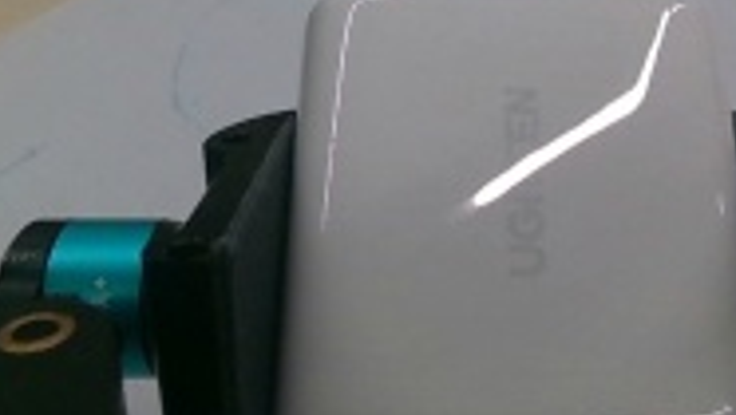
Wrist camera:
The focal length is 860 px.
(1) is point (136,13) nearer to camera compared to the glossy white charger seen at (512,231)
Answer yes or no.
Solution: No
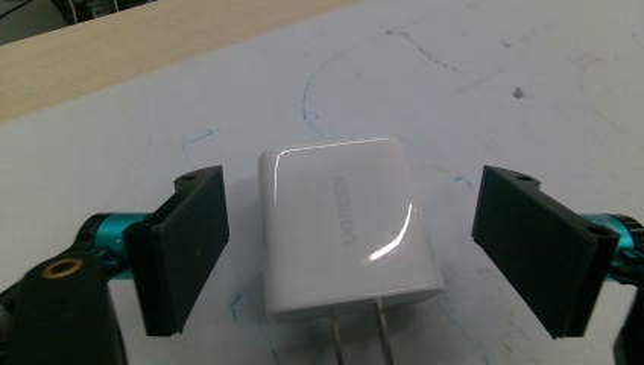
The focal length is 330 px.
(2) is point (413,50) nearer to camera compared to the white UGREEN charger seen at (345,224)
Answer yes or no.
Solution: No
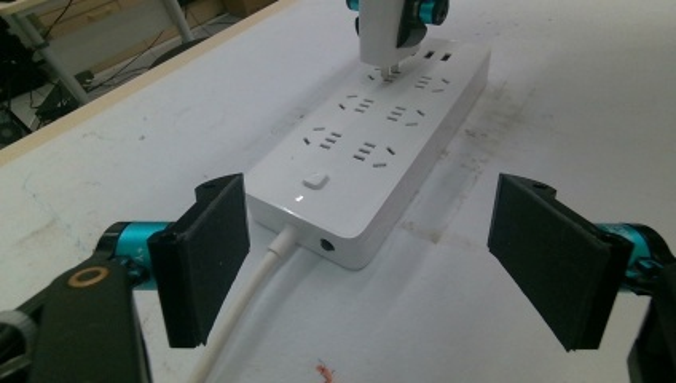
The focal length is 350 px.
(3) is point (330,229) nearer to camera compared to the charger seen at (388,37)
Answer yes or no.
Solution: Yes
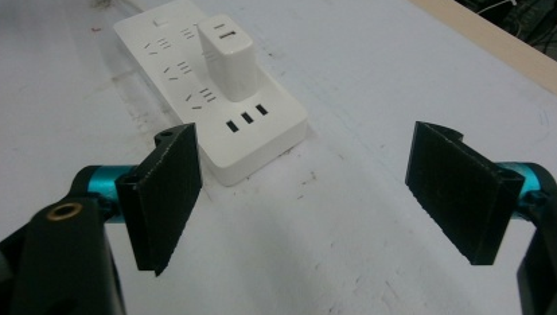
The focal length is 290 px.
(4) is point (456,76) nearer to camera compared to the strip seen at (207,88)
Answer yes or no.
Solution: No
